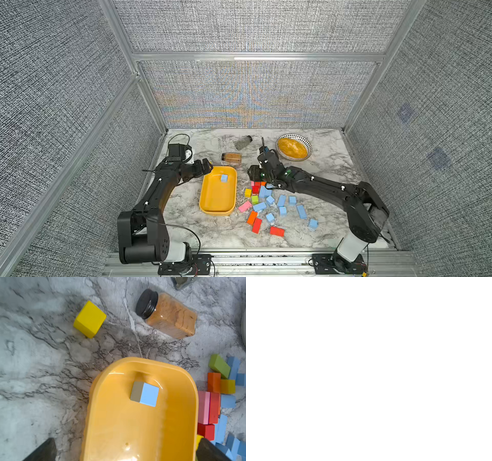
The camera is separated from the lone yellow cube at pixel 90,319 by 0.178m.
In camera coordinates, the yellow tray at pixel 136,433 has a depth of 0.235m.
The point at 38,394 appears at a camera distance of 0.180m.
The point at 79,339 appears at a camera distance of 0.201m.
From the viewpoint of this photo, the point at 119,443 is 0.222m away.
The z-distance from the camera to the point at 172,377 is 0.223m.
The straight-line distance between the point at 76,315 and the yellow tray at pixel 136,433 is 0.193m.
The picture puts the point at 153,311 at a depth of 0.213m.
